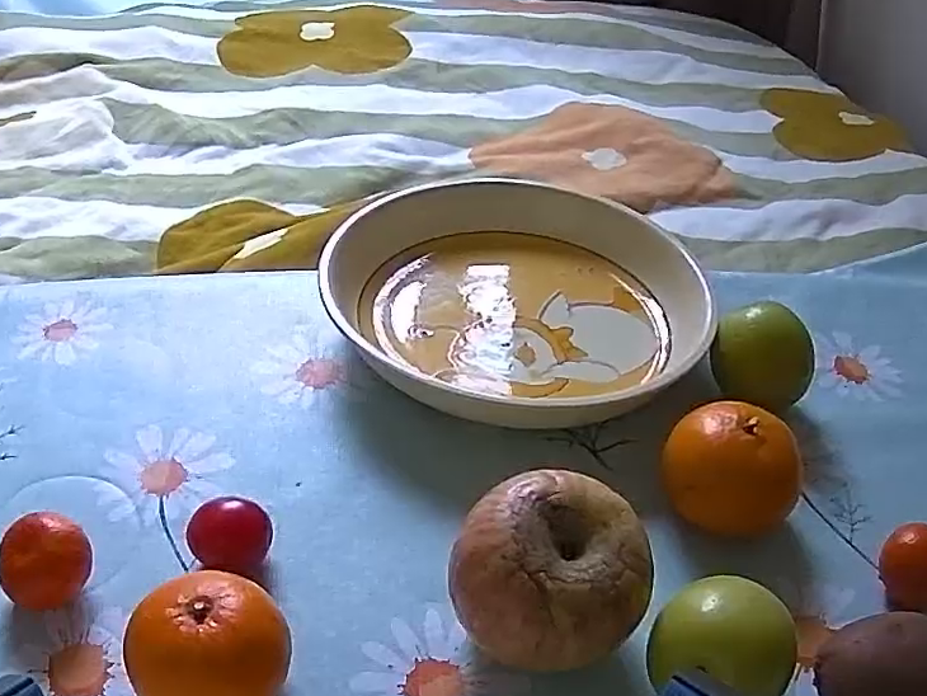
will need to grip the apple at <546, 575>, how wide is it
My estimate is 2.8 inches.
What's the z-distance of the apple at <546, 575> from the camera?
Approximately 11.9 inches.
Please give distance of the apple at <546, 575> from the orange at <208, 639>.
My estimate is 4.4 inches.
